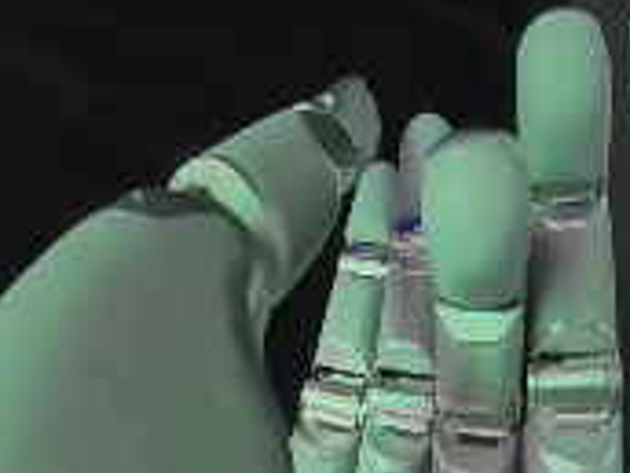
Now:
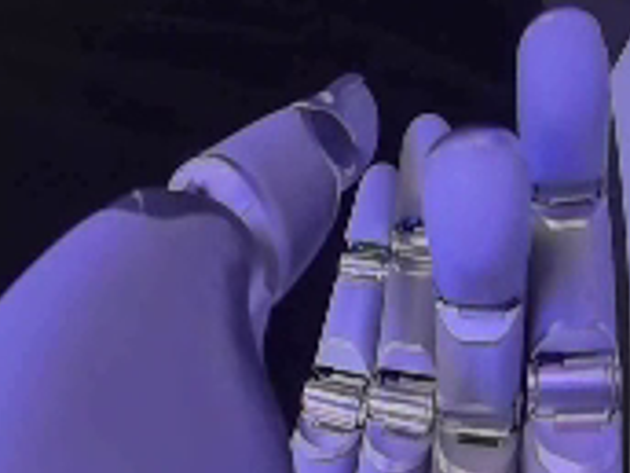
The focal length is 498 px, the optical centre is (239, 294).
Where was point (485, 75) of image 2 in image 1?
[503, 29]
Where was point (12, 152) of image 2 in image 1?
[26, 112]
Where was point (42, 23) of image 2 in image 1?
out of view
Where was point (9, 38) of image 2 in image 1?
out of view
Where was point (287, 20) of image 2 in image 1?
out of view
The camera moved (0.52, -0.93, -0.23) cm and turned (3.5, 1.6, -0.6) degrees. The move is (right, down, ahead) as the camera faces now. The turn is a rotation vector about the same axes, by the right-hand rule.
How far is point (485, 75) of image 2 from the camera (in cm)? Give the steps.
Match in image 1: (503, 29)
Lens distortion: too large to triangulate
Estimated depth ~ 68.1 cm
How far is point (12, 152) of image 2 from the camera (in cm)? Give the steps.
Match in image 1: (26, 112)
Lens distortion: too large to triangulate
Estimated depth ~ 72.2 cm
